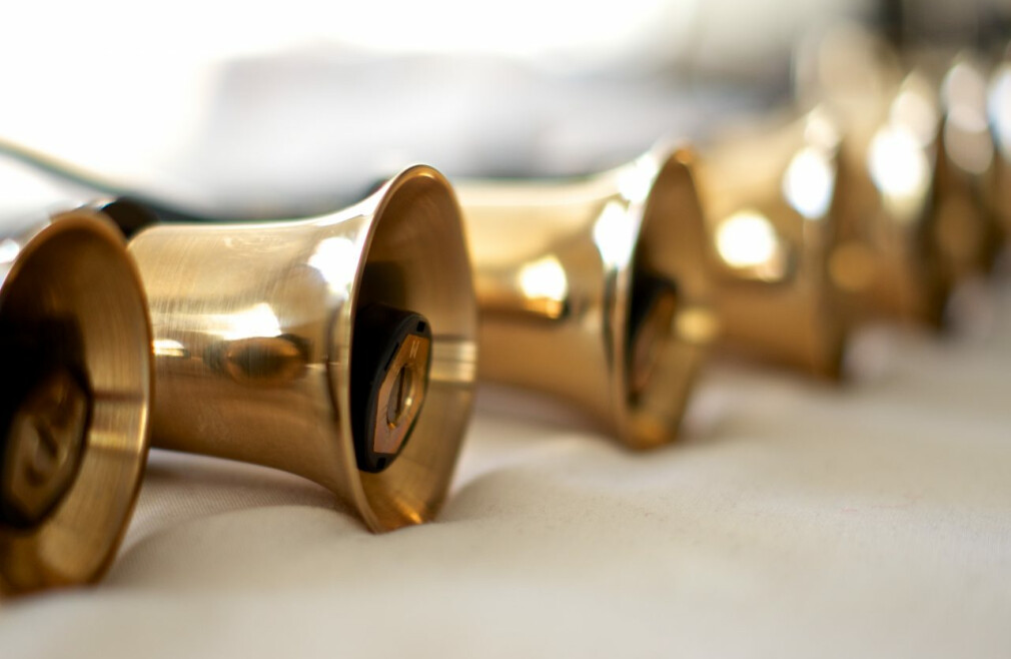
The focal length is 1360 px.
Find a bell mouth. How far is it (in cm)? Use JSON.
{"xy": [442, 314], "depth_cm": 31.1}
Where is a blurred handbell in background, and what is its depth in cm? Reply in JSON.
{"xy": [596, 290], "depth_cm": 33.7}
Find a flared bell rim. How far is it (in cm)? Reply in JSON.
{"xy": [455, 414], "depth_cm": 31.3}
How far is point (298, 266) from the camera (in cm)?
26.9
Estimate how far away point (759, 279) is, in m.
0.417
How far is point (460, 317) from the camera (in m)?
0.311
